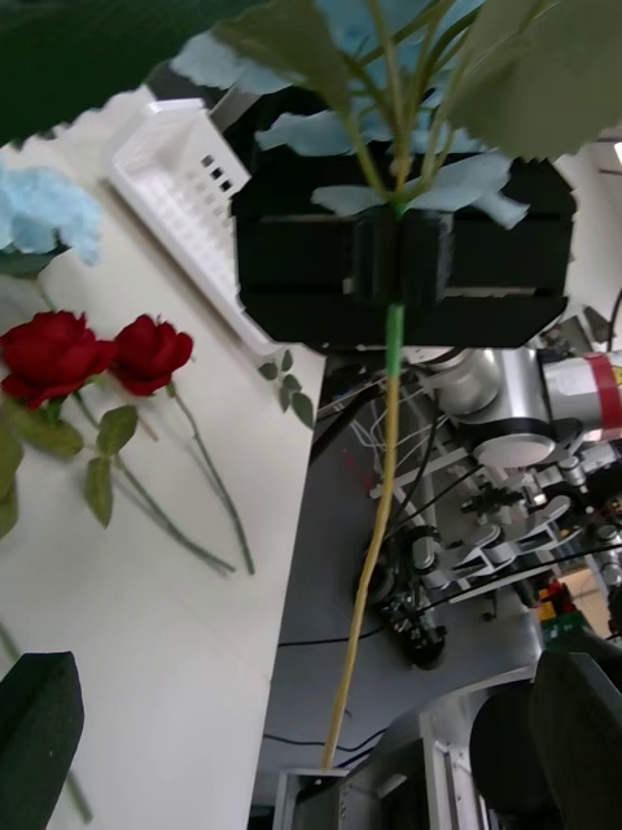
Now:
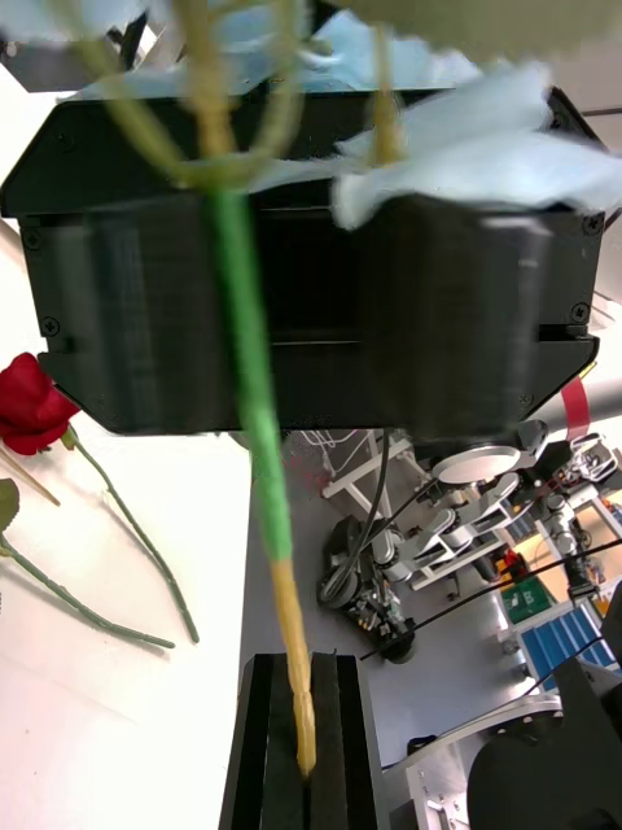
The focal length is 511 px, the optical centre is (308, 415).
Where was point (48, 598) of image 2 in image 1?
[145, 510]
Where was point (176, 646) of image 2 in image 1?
[236, 571]
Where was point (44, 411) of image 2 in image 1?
[155, 362]
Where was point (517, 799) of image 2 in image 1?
[513, 737]
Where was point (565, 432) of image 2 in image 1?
[600, 433]
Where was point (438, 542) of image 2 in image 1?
[479, 556]
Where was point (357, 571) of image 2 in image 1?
[394, 571]
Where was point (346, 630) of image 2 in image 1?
[376, 629]
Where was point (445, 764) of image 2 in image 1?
[454, 717]
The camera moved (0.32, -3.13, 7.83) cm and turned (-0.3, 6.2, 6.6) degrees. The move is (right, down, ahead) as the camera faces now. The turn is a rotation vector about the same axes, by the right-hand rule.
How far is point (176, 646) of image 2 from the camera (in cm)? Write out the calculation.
In image 1: (236, 571)
Lens distortion: small
Corrected for the turn = (236, 571) rotated by (0.3, -6.2, -6.6) degrees = (198, 582)
Disparity in y = 582 - 646 = -64 px
Pixels from centre = 582 - 415 = 167 px
Depth = (focal length · move down - pixels from centre · move ahead) / disparity = (511 · (-3.13) - 167 · 7.83) / (-64) = (-1599.43 - 1307.61) / (-64) = -2907.04 / (-64) = 45.4 cm
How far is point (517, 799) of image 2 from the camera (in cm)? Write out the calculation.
In image 1: (513, 737)
Lens distortion: too large to triangulate
Estimated depth ≈ 37.8 cm
